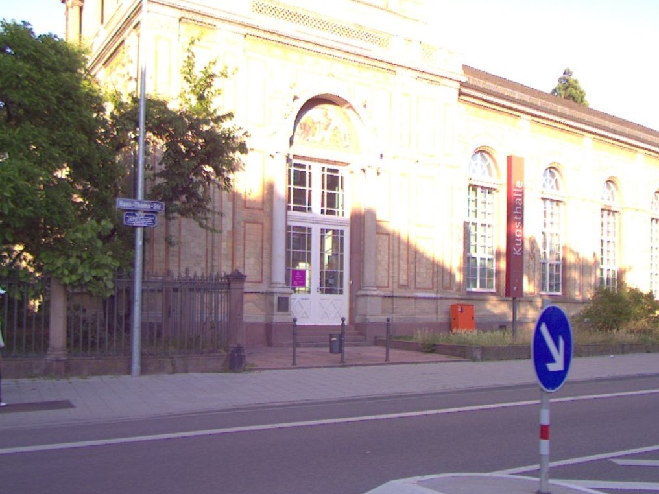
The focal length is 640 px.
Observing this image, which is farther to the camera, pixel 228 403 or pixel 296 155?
pixel 296 155

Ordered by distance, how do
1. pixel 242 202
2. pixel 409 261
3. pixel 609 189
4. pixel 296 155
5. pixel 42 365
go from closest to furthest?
1. pixel 42 365
2. pixel 242 202
3. pixel 296 155
4. pixel 409 261
5. pixel 609 189

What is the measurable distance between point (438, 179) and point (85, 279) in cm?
1534

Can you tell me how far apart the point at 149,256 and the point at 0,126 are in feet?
23.4

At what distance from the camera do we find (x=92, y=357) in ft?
39.6

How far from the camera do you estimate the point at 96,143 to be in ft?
44.2

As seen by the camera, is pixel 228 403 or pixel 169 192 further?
pixel 169 192

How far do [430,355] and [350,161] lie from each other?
7.81 meters

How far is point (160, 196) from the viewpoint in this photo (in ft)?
49.1

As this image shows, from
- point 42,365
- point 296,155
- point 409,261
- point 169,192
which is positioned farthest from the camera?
point 409,261

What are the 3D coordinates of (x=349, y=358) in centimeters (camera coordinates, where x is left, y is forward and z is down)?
(-45, 1524, 257)

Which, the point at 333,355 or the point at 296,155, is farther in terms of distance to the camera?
the point at 296,155

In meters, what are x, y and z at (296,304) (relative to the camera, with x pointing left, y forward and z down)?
(1.12, 20.85, 1.82)

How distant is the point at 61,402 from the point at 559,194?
26651 millimetres

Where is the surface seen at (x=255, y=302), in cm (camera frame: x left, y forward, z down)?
(232, 1958, 166)

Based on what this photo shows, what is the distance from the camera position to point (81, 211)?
42.5ft

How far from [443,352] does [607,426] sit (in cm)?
958

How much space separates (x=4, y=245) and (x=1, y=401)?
3807 mm

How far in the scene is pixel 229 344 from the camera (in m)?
13.4

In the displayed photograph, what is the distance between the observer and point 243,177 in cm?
1962

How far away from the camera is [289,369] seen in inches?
529

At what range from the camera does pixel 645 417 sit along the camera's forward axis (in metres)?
9.16

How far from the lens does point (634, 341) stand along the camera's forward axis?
22.7 m
